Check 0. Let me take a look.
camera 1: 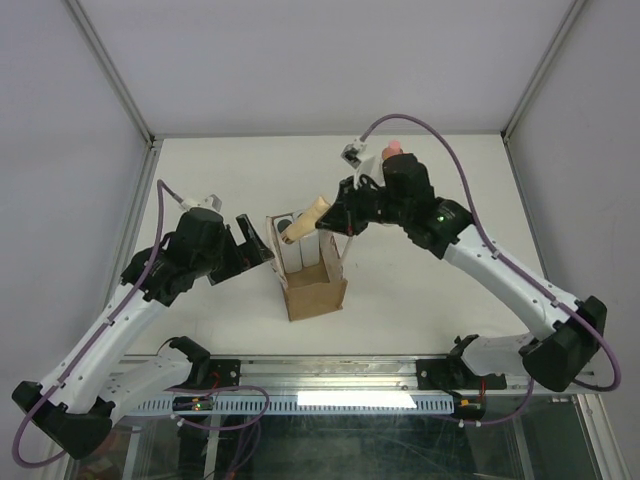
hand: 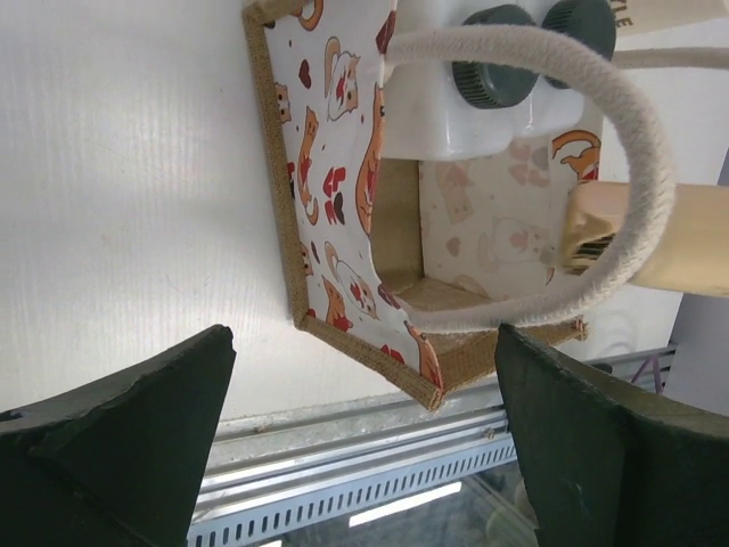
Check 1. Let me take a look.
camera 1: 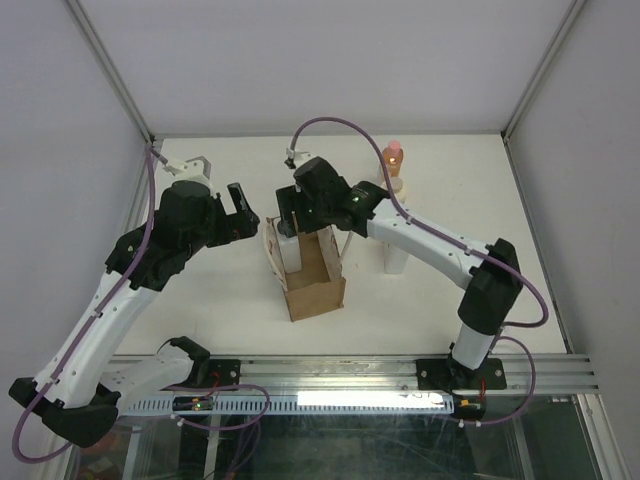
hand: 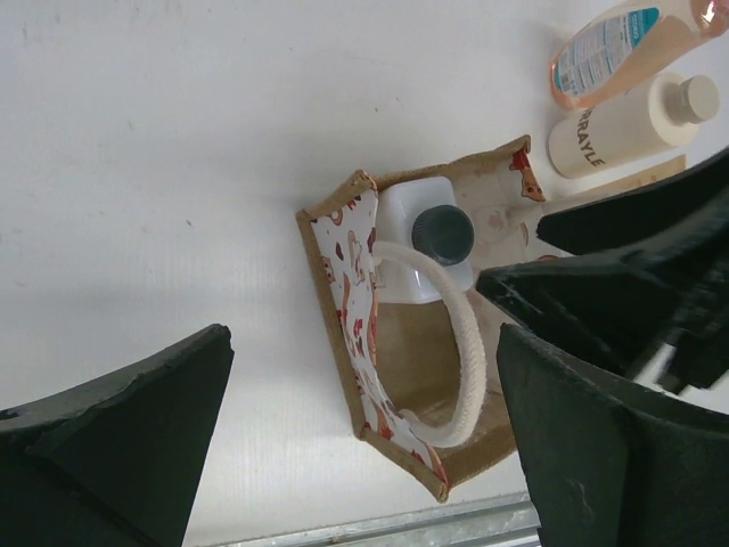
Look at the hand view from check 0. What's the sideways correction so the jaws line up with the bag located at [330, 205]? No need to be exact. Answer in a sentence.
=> Taken left-right from the claw, the bag located at [330, 205] is located 2 cm left.
